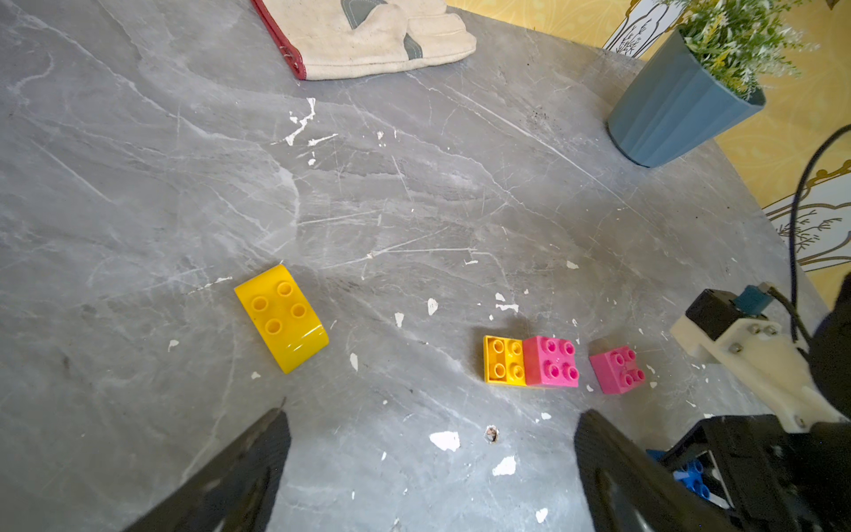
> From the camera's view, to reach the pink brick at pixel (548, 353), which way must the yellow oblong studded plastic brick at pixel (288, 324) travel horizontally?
right
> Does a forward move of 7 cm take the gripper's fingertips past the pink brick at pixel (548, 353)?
no
